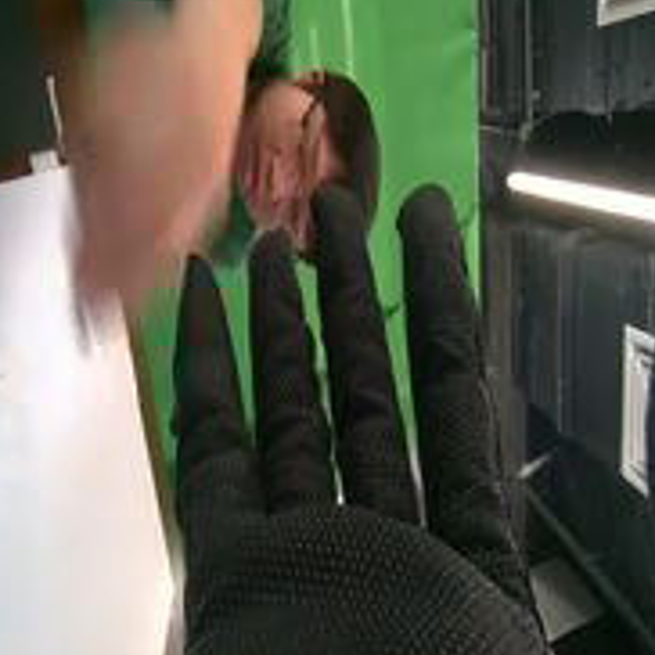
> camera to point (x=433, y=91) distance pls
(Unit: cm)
~120.3 centimeters.
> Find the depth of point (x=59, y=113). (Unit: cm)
~33.4 centimeters.
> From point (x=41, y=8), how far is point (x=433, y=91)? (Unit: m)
~1.059 meters.
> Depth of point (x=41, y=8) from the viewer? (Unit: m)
~0.329 meters.
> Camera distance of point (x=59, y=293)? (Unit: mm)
~295 millimeters.
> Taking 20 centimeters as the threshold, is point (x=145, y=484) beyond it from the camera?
Yes.
